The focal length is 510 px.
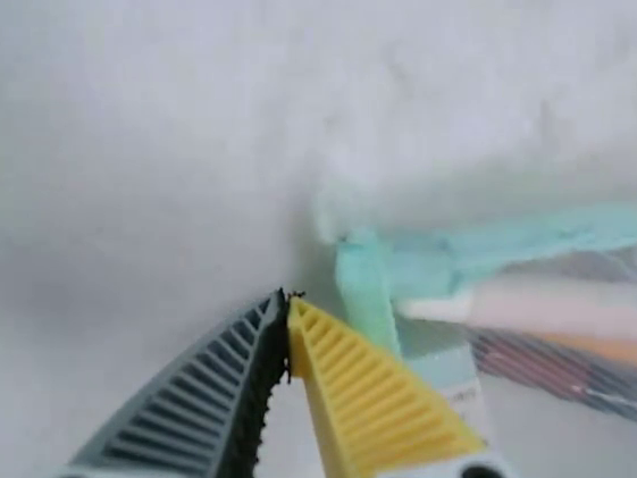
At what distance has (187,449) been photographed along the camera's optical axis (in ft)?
0.275

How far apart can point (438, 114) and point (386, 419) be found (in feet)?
0.263

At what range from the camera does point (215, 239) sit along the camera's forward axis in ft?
0.470

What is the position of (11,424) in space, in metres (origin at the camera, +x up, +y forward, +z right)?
(-0.058, 0.164, -0.096)

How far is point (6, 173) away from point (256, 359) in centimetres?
8.6

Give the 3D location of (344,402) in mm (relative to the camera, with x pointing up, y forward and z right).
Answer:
(-31, 97, 5)

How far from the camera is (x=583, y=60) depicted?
13.2 cm

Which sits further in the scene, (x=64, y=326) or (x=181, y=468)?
(x=64, y=326)

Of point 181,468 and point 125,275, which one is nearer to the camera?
point 181,468

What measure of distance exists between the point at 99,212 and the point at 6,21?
0.168 ft

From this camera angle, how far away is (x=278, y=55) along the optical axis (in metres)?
0.129

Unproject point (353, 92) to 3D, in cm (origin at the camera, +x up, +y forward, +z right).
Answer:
(3.8, 13.3, 0.9)

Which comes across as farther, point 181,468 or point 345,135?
point 345,135

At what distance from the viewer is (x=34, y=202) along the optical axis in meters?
0.139

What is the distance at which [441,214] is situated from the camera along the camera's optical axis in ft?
0.480

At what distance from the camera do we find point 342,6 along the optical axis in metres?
0.127

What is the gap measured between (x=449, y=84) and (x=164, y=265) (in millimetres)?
92

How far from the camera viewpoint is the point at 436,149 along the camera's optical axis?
0.452ft

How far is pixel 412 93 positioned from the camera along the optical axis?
0.133 metres

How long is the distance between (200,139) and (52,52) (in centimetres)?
4.1

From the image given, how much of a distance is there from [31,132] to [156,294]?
54mm
